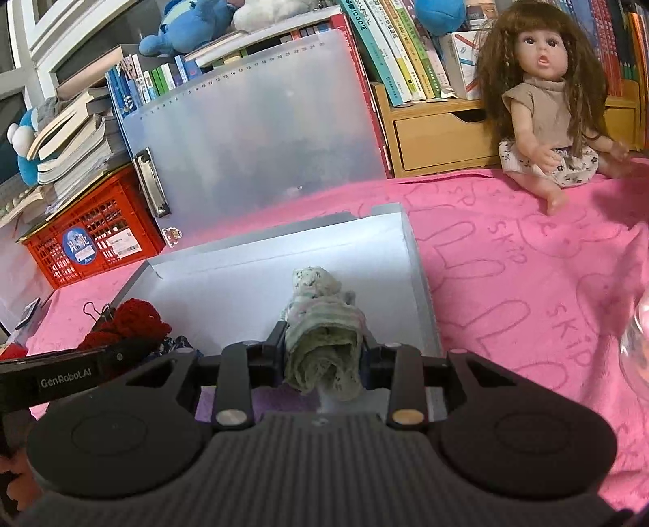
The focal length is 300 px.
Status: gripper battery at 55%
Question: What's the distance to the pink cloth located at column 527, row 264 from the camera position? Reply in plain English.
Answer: Somewhere near 7.8 inches.

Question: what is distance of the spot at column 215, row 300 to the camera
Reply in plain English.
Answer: Approximately 10.6 inches.

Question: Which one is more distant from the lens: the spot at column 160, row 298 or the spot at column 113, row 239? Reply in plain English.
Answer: That's the spot at column 113, row 239.

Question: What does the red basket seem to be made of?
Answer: It seems to be made of plastic.

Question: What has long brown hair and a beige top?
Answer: A doll

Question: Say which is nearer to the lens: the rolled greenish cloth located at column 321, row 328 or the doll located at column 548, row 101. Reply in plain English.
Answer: The nearer one is the rolled greenish cloth.

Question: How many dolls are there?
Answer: There is one doll.

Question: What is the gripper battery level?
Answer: 55%

